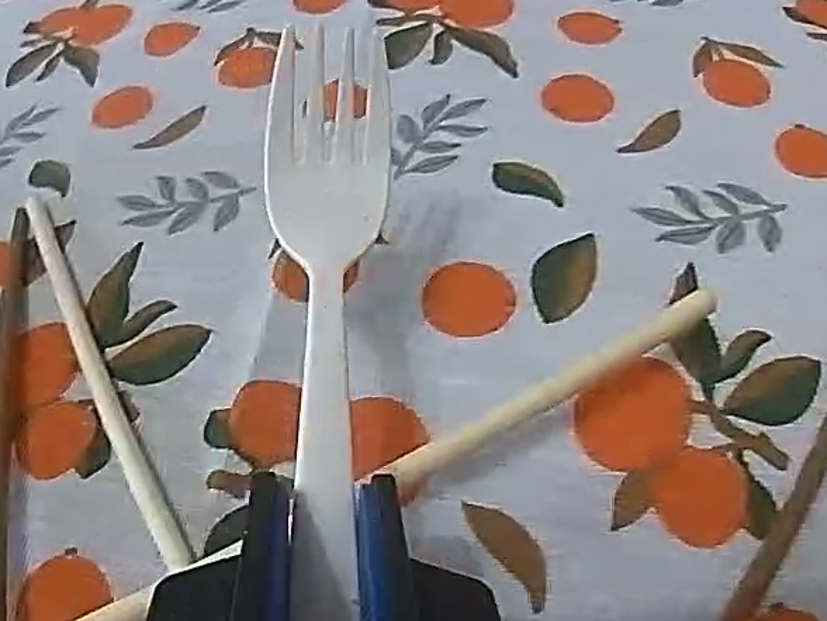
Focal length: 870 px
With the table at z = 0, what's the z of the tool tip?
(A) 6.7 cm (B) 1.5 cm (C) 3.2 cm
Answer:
(C) 3.2 cm
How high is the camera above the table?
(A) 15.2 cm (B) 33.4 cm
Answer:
(A) 15.2 cm
